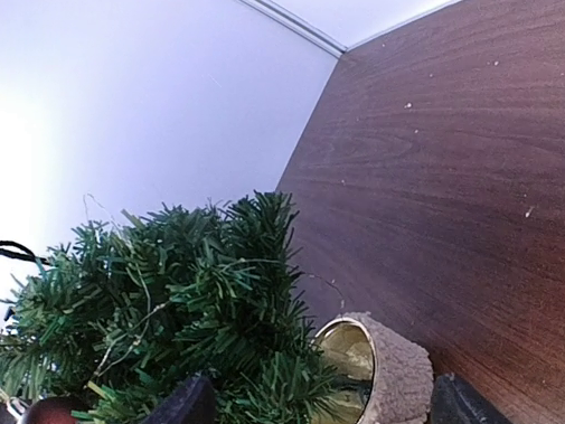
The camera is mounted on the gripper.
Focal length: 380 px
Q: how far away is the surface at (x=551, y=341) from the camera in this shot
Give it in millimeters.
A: 181 mm.
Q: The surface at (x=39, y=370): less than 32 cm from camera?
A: Yes.
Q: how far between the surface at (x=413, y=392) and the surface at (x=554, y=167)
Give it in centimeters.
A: 19.0 cm.
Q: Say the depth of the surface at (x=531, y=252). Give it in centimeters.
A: 22.1 cm.
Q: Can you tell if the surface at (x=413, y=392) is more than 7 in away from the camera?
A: Yes.
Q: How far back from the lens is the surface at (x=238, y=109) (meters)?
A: 0.801 m.
